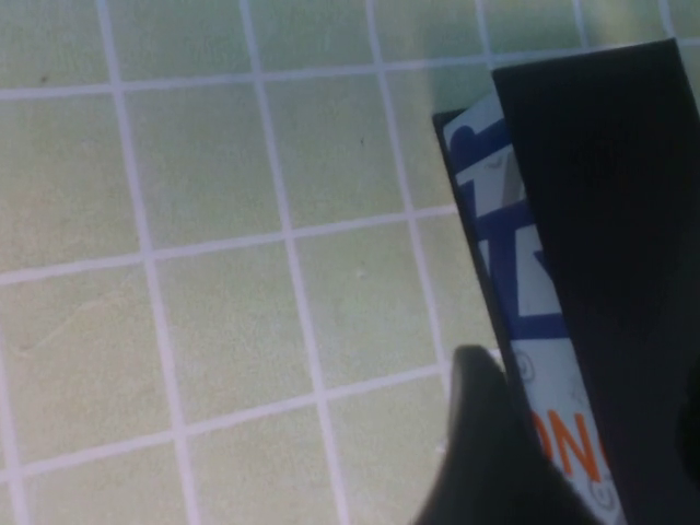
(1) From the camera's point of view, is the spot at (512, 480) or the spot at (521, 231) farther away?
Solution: The spot at (521, 231).
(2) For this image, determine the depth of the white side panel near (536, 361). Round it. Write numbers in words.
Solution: Nineteen centimetres.
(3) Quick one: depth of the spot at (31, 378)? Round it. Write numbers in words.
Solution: Seventeen centimetres.
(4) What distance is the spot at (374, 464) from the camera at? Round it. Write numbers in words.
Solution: Nineteen centimetres.
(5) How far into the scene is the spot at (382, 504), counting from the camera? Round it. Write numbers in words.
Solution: Nineteen centimetres.
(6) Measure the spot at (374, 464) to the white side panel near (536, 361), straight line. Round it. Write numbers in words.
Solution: Six centimetres.
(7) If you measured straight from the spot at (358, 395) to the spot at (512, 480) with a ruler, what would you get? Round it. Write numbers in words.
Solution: Twelve centimetres.
